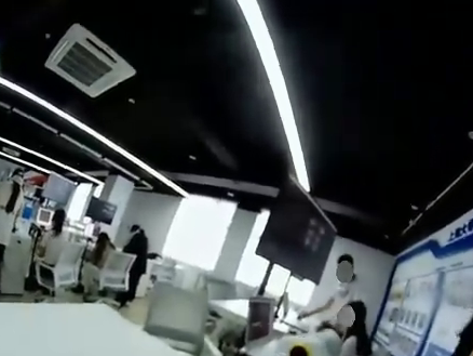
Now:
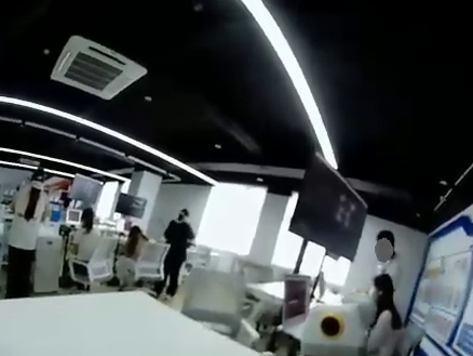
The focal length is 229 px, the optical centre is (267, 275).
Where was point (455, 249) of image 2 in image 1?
[421, 271]
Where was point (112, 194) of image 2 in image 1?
[85, 196]
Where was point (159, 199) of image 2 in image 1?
[129, 206]
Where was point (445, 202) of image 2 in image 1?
[414, 226]
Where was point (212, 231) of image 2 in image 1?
[179, 243]
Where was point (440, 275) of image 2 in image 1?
[405, 296]
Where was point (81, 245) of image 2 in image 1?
[48, 248]
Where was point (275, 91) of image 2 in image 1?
[256, 107]
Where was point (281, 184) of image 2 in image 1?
[251, 200]
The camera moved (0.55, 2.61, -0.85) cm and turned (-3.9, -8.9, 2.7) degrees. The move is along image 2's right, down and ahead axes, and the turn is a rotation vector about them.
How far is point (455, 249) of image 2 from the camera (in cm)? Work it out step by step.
Same point in image 1: (421, 271)
Lens distortion: too large to triangulate
Depth by eye: about 216.7 cm
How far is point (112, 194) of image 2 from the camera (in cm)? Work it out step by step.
Same point in image 1: (85, 196)
Lens distortion: too large to triangulate
Depth by eye: about 506.1 cm
